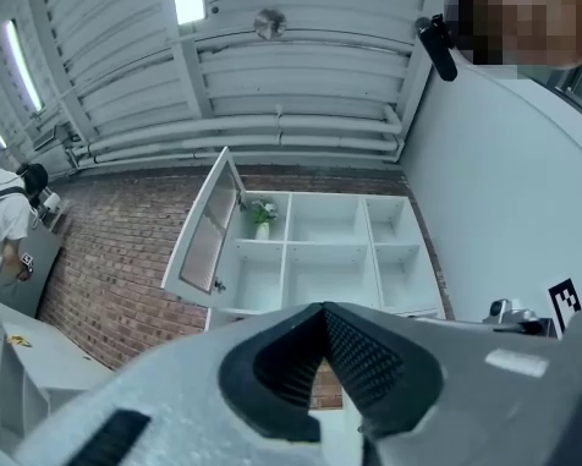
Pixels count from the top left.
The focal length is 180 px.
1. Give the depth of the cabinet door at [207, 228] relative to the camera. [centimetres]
69.6 cm.
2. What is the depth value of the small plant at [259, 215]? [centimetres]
105.3 cm.
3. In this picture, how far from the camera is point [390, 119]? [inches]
47.7 in.
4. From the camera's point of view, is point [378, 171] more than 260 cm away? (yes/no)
No.
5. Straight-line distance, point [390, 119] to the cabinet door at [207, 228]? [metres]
1.547 m.
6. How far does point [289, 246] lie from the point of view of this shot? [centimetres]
87.7 cm.
